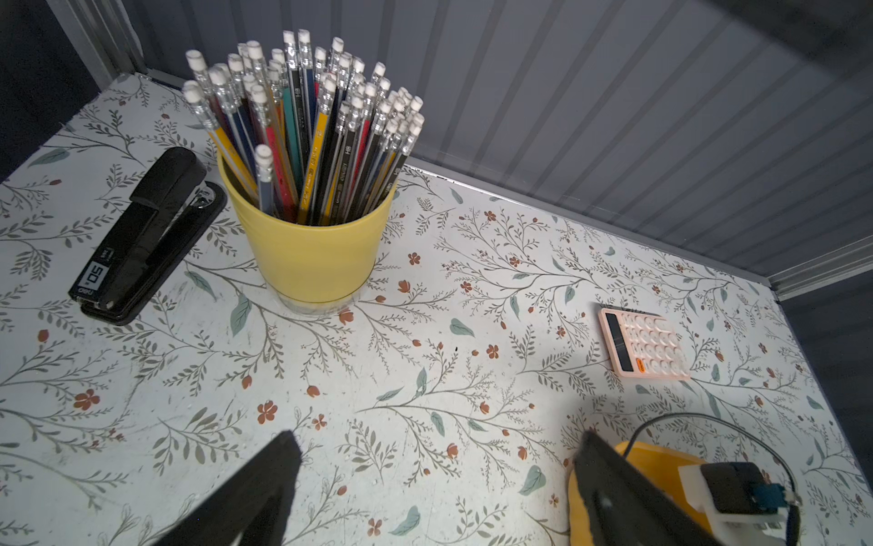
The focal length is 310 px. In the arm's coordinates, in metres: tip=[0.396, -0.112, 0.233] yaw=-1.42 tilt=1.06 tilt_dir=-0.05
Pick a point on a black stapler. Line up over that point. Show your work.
Black stapler: pixel (137, 236)
Where the gripper would land: (356, 465)
Error right in the picture: about -0.205 m
Error up in the picture: about 0.151 m
Picture right, in the arm's axes = (cos(yaw), sin(yaw)) = (cos(-1.42), sin(-1.42)) = (0.150, -0.989)
Picture up, in the arm's axes = (-sin(yaw), cos(yaw)) = (0.989, 0.150)
Move = error right * picture right + error up * picture up = -0.205 * (0.150, -0.989) + 0.151 * (0.989, 0.150) = (0.119, 0.225) m
New position = tip + move = (0.396, -0.112) + (0.119, 0.225) = (0.515, 0.113) m
Length of the move = sqrt(0.119^2 + 0.225^2) = 0.255 m
Lined up before the move (within 0.02 m)? 0.255 >= 0.02, so no
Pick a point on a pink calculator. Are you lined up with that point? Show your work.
Pink calculator: pixel (642, 346)
Where the gripper would land: (356, 465)
Error right in the picture: about 0.354 m
Error up in the picture: about 0.128 m
Picture right, in the arm's axes = (cos(yaw), sin(yaw)) = (cos(-1.42), sin(-1.42)) = (0.150, -0.989)
Picture up, in the arm's axes = (-sin(yaw), cos(yaw)) = (0.989, 0.150)
Move = error right * picture right + error up * picture up = 0.354 * (0.150, -0.989) + 0.128 * (0.989, 0.150) = (0.180, -0.331) m
New position = tip + move = (0.396, -0.112) + (0.180, -0.331) = (0.576, -0.443) m
Length of the move = sqrt(0.180^2 + (-0.331)^2) = 0.377 m
Lined up (within 0.02 m)? 0.377 >= 0.02, so no
